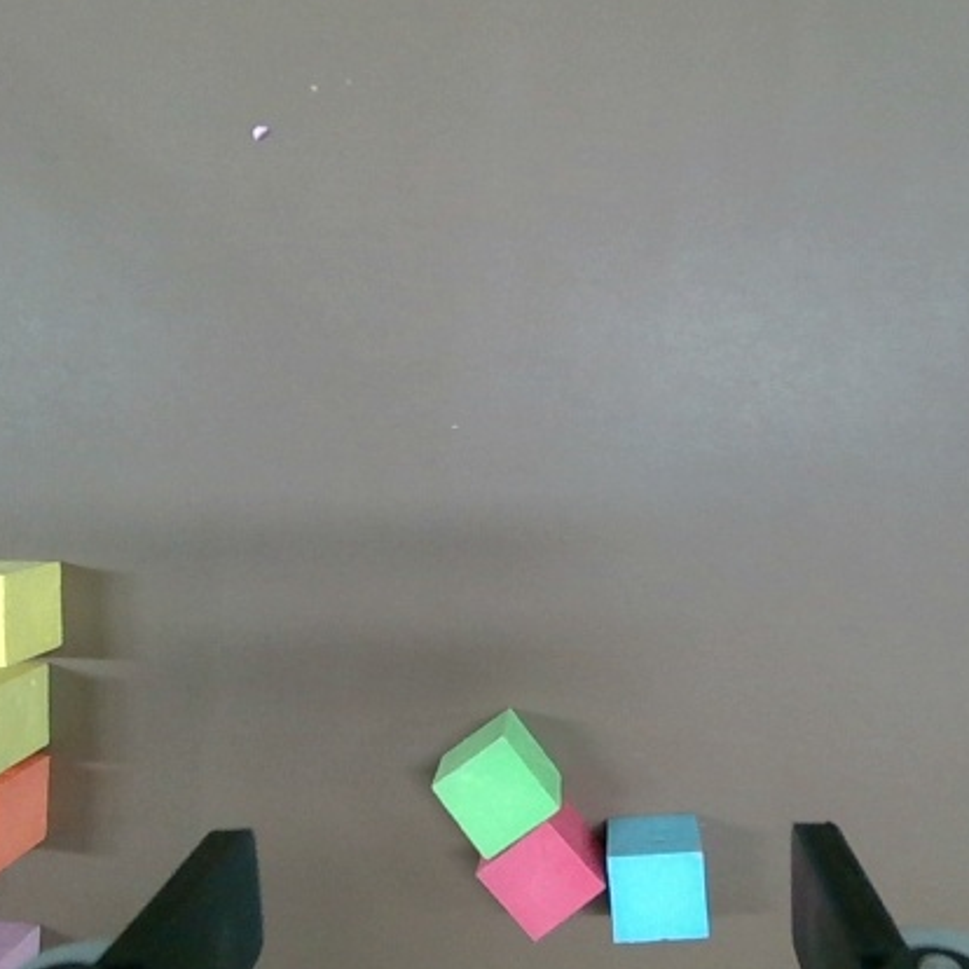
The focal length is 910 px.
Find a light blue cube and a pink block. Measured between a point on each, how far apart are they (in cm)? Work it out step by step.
Light blue cube: at (658, 871), depth ~ 57.9 cm
Pink block: at (544, 878), depth ~ 57.7 cm
Difference in the image plane ~ 7.3 cm
Depth difference = 57.9 - 57.7 = 0.2 cm
Distance = sqrt(difference in the image plane**2 + depth difference**2) = sqrt(7.3**2 + 0.2**2) = 7.3 cm
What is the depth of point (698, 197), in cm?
59.5
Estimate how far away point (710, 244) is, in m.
0.597
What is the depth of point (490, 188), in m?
0.596
